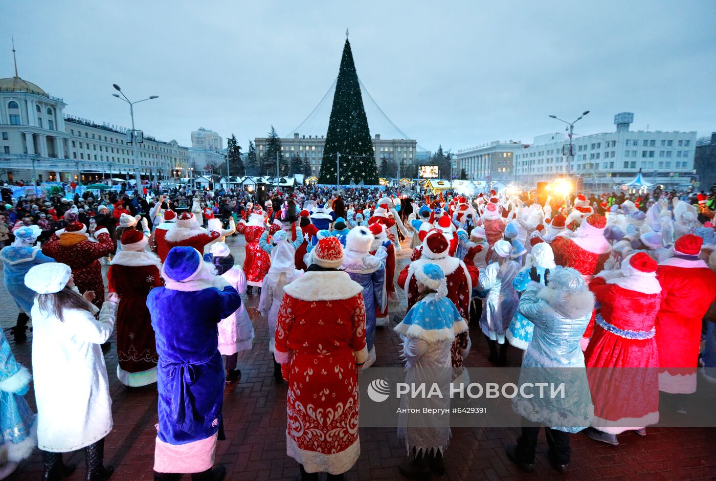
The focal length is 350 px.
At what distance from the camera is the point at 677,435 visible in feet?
12.3

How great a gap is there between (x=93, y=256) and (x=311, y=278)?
4.15 metres

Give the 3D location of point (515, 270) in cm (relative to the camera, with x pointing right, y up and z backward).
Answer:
(223, -43, -500)

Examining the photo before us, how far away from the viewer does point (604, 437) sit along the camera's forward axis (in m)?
3.60

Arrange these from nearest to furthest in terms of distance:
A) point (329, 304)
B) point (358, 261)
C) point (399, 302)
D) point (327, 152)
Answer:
point (329, 304) → point (358, 261) → point (399, 302) → point (327, 152)

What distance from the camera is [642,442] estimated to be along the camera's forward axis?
11.9 feet

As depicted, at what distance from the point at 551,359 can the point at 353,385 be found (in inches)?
68.3

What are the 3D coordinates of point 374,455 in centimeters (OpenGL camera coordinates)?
(16, -213, -350)

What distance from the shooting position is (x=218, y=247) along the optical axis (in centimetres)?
458

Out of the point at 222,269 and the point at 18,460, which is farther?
the point at 222,269

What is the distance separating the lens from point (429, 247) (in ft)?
13.0

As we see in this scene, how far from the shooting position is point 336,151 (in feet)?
124

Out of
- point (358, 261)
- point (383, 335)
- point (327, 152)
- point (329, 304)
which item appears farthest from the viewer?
point (327, 152)

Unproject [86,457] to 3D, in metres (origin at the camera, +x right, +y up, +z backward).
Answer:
(-2.32, -1.85, -3.02)

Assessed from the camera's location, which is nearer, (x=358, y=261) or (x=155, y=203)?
(x=358, y=261)

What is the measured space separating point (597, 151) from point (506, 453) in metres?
93.9

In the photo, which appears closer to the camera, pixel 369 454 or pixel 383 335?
pixel 369 454

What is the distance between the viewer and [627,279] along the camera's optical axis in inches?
129

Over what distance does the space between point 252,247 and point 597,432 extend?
5993mm

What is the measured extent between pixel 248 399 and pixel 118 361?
6.71 feet

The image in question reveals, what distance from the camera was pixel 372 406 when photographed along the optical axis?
431cm

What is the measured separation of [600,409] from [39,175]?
75722mm

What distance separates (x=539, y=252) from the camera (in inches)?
157
